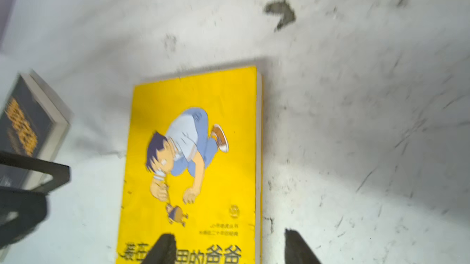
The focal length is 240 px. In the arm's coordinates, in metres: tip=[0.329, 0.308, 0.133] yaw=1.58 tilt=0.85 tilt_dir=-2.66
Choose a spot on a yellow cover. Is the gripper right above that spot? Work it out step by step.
Yellow cover: at (196, 117)
Where the gripper would land: (284, 213)
Offset right in the image ≈ -0.067 m
Offset up in the image ≈ 0.073 m
Image right, in the arm's axes = (cos(yaw), sin(yaw)) = (cos(1.58), sin(1.58)) = (-0.009, 1.000)
Image up, in the arm's axes = (-sin(yaw), cos(yaw)) = (-1.000, -0.009)
Move = offset right × image right + offset up × image up = -0.067 × (-0.009, 1.000) + 0.073 × (-1.000, -0.009) = (-0.072, -0.068) m
New position = tip + move = (0.329, 0.308) + (-0.072, -0.068) = (0.257, 0.240) m
Distance to move = √((-0.072)² + (-0.068)²) = 0.099 m
Lined up (within 0.02 m)? 0.099 ≥ 0.02, so no
